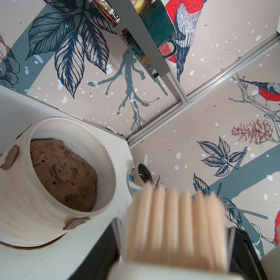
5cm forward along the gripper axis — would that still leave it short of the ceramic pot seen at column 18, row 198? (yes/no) Yes
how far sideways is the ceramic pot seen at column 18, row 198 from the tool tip Left 0.209m
